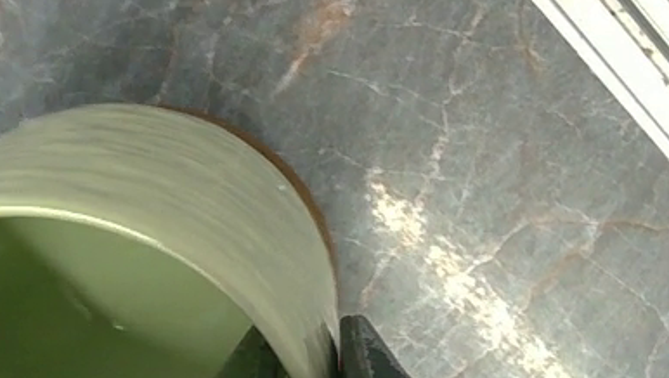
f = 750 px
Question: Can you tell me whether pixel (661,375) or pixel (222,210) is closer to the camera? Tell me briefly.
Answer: Pretty sure it's pixel (222,210).

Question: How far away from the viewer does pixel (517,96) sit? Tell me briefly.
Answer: Roughly 22.1 cm.

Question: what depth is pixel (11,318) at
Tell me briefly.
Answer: The depth is 16.3 cm.

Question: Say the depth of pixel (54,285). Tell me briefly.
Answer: Roughly 17.0 cm.

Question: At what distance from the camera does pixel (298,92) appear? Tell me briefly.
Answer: I'd estimate 21.9 cm.

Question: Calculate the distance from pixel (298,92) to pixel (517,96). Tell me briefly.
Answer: Roughly 6.3 cm in a straight line.

